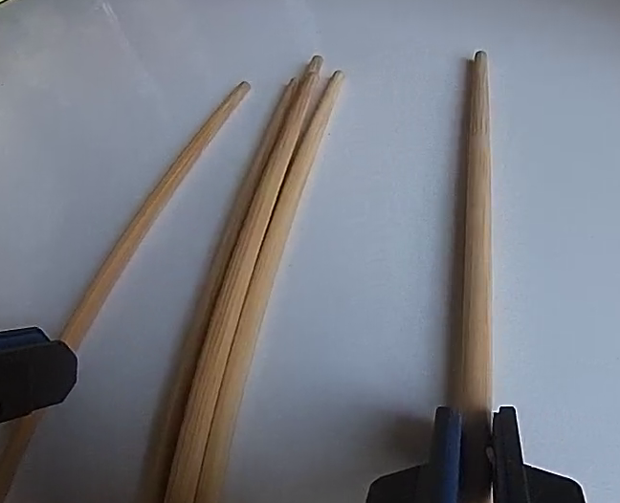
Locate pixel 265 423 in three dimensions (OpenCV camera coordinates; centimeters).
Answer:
(-1.2, 4.2, 14.3)

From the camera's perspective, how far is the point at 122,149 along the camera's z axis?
0.229 meters

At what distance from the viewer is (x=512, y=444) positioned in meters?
0.097

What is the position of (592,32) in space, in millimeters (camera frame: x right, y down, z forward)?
(102, -86, 193)

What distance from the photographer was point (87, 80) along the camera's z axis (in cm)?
27.6

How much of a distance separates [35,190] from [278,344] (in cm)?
14.8

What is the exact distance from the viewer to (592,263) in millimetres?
139

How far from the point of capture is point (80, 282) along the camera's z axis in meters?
0.193

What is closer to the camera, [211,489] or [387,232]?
[211,489]

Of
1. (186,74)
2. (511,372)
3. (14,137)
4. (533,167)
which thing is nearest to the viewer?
(511,372)

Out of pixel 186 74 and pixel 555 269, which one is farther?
pixel 186 74

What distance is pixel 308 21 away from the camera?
244mm

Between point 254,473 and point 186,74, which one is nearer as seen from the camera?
point 254,473

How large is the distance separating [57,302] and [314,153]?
4.00 inches

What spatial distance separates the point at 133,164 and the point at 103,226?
29 mm

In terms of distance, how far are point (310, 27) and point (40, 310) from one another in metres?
0.155

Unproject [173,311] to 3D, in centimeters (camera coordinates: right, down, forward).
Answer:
(-4.1, 1.7, 17.2)

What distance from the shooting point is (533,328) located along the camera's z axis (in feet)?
0.442

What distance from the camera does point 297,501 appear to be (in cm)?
12.9

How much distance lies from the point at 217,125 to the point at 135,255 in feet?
0.190

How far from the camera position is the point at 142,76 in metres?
0.259

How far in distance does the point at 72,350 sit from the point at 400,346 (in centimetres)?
10.5

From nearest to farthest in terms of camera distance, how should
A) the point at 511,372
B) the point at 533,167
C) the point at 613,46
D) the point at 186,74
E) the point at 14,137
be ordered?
the point at 511,372
the point at 533,167
the point at 613,46
the point at 186,74
the point at 14,137
